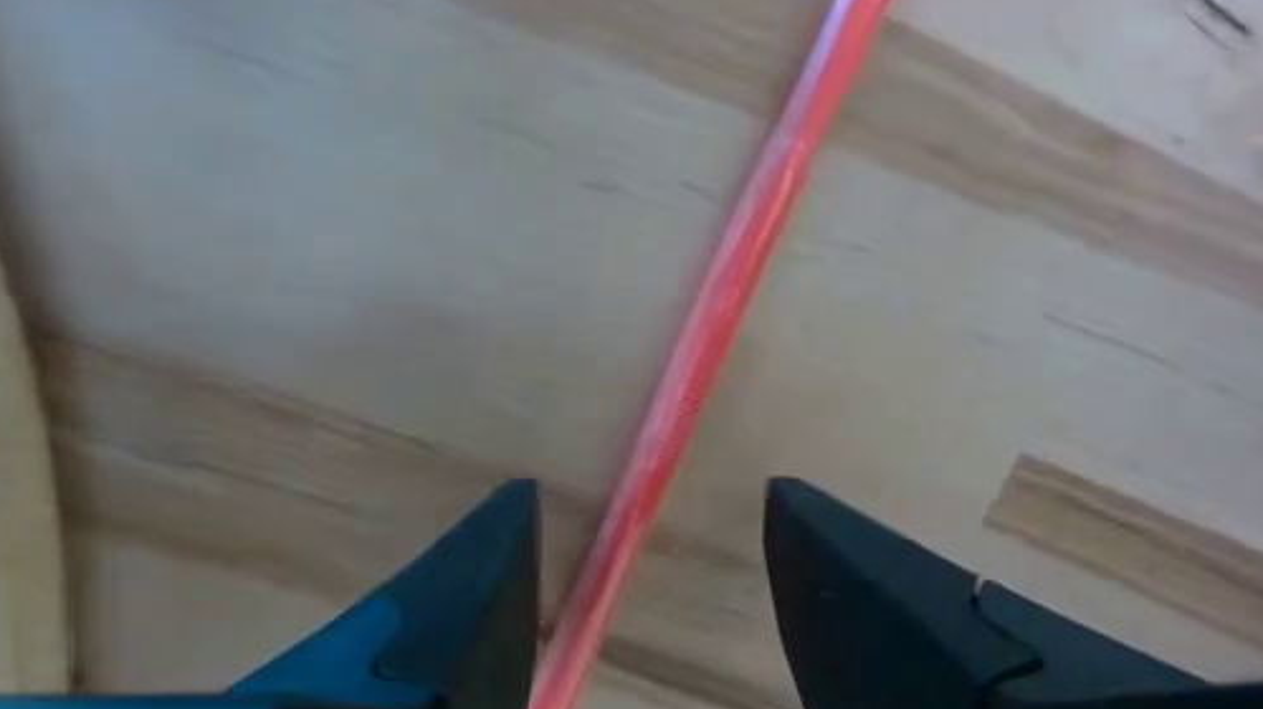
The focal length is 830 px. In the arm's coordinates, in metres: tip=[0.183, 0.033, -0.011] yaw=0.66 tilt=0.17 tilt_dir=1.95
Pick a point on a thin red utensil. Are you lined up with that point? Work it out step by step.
Thin red utensil: pixel (775, 186)
Going straight down, the gripper lands at: (667, 511)
Error right in the picture ≈ 0.013 m
Error up in the picture ≈ 0.043 m
Picture right, in the arm's axes = (cos(yaw), sin(yaw)) = (cos(0.66), sin(0.66)) = (0.790, 0.613)
Picture up, in the arm's axes = (-sin(yaw), cos(yaw)) = (-0.613, 0.790)
Move = error right × picture right + error up × picture up = 0.013 × (0.790, 0.613) + 0.043 × (-0.613, 0.790) = (-0.016, 0.042) m
Target = tip + move = (0.183, 0.033) + (-0.016, 0.042) = (0.167, 0.075) m
Length of the move = √((-0.016)² + 0.042²) = 0.045 m
Lined up (within 0.02 m)? 0.045 ≥ 0.02, so no
